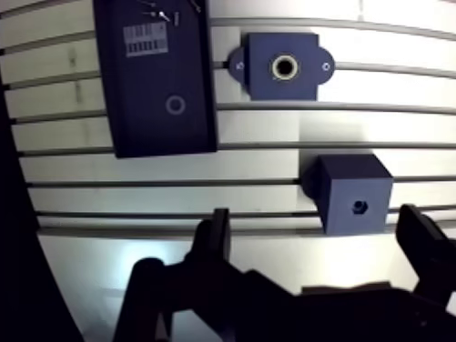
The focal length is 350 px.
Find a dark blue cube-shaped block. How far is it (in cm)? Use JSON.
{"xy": [354, 193], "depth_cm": 37.9}
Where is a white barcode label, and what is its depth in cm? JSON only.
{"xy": [145, 38], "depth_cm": 35.9}
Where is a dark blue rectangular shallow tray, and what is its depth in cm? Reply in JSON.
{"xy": [157, 76], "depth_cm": 38.0}
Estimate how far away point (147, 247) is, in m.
0.476
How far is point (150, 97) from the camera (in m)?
0.391
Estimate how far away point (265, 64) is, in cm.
36.0
